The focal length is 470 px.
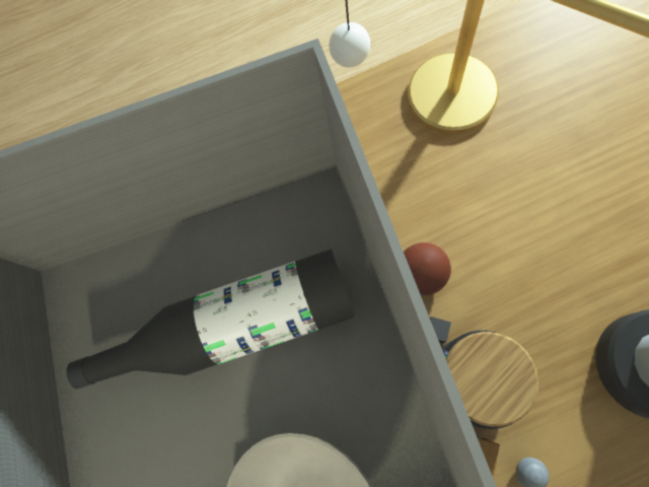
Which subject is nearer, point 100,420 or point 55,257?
point 100,420

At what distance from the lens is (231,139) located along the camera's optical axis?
0.447 meters

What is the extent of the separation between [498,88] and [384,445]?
434 millimetres

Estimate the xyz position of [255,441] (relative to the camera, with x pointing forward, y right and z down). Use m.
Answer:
(0.494, -0.073, 0.210)

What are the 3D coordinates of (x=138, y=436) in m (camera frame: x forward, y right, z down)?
(0.509, -0.203, 0.210)

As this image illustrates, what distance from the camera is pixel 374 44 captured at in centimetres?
153.6

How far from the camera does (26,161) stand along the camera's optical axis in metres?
0.384

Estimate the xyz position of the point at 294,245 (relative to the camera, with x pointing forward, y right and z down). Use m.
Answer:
(0.551, -0.035, 0.002)

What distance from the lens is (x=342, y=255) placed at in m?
0.541

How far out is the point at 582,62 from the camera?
0.581 m

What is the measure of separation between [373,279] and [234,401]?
0.203 meters

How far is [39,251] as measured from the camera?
1.737 feet

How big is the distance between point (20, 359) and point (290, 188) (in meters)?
0.347

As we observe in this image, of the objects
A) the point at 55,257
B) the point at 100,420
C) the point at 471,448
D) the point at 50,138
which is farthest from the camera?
the point at 55,257

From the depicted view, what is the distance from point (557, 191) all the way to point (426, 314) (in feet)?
1.084

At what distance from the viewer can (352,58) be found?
1.543 ft

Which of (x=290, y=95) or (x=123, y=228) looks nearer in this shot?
(x=290, y=95)

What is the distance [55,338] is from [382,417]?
0.390 m

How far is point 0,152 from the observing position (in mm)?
371

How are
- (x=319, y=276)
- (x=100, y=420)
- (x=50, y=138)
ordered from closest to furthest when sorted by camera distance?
1. (x=50, y=138)
2. (x=319, y=276)
3. (x=100, y=420)

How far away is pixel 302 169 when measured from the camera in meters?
0.550

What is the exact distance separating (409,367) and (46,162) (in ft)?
1.297
